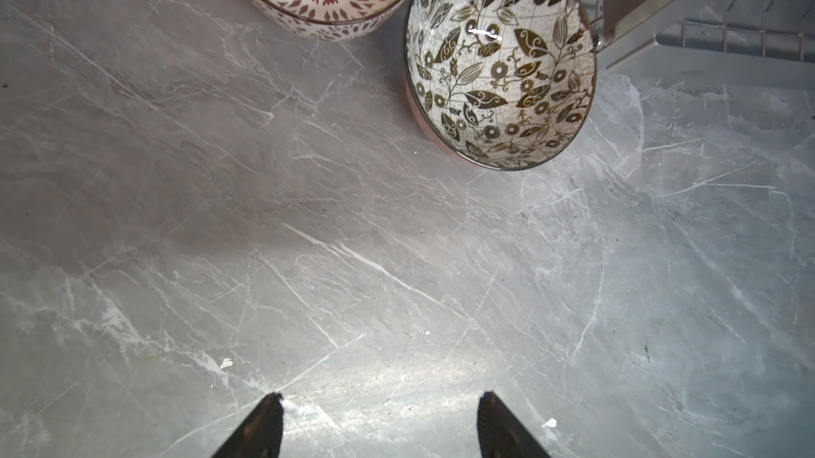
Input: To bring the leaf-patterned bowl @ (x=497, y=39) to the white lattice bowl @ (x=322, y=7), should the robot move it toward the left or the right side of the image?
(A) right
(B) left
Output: (B) left
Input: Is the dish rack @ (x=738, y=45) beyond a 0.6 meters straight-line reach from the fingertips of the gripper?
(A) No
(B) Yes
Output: (A) No
